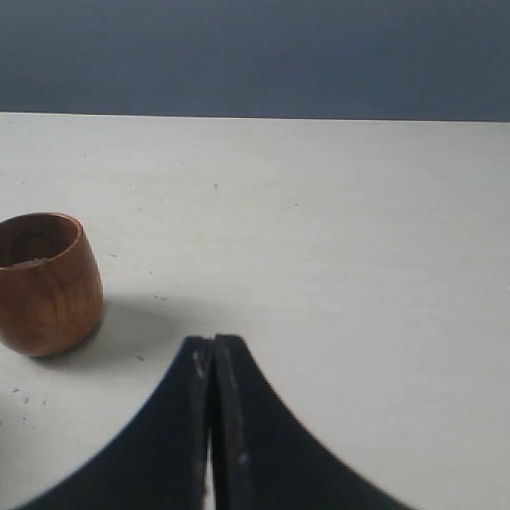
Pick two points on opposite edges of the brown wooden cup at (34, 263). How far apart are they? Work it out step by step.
Real span ≈ 9.4 cm
Edge pixels: (22, 215), (56, 351)
Apparent span = √((56 − 22)² + (351 − 215)²) = 140 px
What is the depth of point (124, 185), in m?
0.545
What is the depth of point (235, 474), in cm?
6.8
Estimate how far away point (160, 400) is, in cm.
8.7
